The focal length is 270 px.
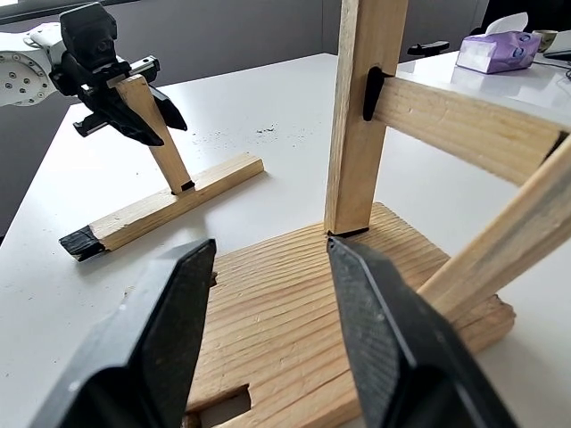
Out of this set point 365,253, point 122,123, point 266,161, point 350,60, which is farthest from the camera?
point 266,161

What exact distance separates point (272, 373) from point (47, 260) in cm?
26.1

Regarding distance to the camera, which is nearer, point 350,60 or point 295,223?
point 350,60

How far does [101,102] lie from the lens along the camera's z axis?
253mm

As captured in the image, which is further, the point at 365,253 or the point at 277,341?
the point at 277,341

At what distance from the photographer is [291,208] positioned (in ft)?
0.908

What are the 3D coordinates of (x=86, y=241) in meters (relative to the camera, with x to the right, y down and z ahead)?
(-0.192, 0.012, 0.267)

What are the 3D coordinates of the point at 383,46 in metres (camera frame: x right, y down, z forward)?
(0.057, -0.101, 0.151)

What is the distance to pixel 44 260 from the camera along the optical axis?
269 mm

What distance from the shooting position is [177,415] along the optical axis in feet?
0.228

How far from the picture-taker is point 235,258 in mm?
210

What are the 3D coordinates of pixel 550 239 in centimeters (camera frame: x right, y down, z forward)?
(9.3, 0.4, 9.3)

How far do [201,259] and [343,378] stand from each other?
4.08 inches

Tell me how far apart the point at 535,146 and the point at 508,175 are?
12mm

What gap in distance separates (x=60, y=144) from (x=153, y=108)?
1.200 ft

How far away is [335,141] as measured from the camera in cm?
18.6

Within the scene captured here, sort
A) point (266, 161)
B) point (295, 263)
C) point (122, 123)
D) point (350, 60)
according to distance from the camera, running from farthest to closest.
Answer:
1. point (266, 161)
2. point (122, 123)
3. point (295, 263)
4. point (350, 60)

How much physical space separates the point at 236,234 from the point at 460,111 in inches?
7.66

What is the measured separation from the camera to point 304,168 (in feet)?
1.080

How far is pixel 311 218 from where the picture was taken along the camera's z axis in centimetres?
26.0

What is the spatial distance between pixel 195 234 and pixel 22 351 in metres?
0.154

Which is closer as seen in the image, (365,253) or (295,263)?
(365,253)

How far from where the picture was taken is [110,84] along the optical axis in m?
0.252
